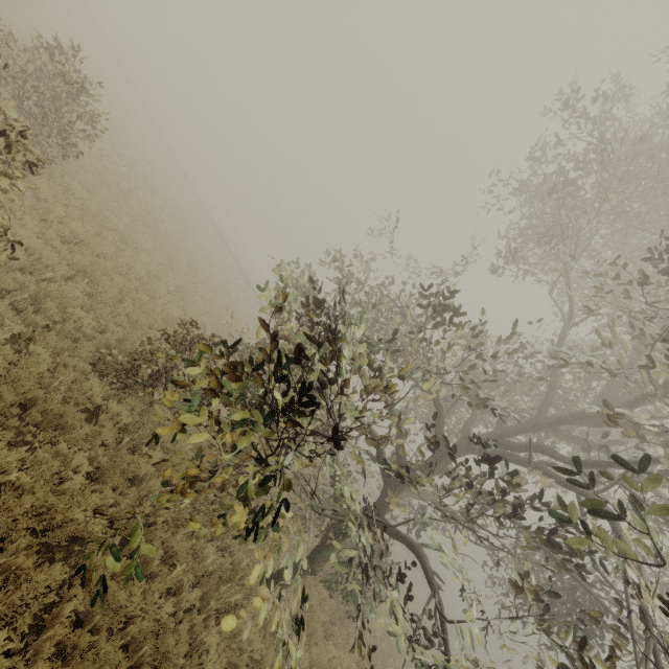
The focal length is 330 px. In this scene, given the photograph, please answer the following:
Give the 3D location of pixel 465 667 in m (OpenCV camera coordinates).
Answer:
(1.48, 3.77, 3.78)

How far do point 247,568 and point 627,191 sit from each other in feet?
45.6

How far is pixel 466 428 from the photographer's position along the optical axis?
9.28 metres

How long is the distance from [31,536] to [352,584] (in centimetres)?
511

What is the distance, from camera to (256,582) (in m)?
8.16

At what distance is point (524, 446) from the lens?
776cm

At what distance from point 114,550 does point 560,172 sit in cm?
1189

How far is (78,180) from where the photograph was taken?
12.1m

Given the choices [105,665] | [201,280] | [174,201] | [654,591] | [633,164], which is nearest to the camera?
[654,591]

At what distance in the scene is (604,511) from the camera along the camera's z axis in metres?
2.93

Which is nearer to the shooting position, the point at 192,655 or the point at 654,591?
the point at 654,591

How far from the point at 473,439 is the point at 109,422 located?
662 cm

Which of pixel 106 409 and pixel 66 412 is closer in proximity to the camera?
pixel 66 412

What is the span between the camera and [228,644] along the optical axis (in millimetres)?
6766

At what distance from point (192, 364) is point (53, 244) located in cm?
744

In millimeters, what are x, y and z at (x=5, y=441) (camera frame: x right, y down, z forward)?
(-4795, 1563, 4879)

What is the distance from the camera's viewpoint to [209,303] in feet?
60.4

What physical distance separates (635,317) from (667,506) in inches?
157

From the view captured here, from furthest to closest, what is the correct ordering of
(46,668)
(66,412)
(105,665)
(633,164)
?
(633,164) > (66,412) > (105,665) > (46,668)

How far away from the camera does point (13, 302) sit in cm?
678

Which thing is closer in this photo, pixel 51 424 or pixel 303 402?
pixel 303 402
